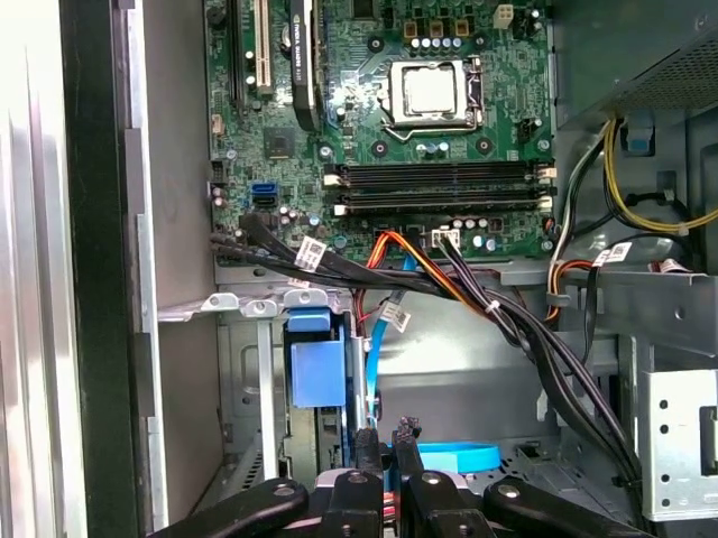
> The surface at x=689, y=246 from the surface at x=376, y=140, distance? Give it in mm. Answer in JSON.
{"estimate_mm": 210}
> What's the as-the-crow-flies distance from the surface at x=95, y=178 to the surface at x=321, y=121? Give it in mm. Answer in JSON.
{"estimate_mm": 172}
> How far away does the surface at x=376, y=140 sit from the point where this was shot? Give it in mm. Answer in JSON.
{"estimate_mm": 313}
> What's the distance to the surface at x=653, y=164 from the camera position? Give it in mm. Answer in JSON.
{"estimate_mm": 330}
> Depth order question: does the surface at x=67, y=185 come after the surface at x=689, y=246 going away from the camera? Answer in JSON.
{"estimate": false}
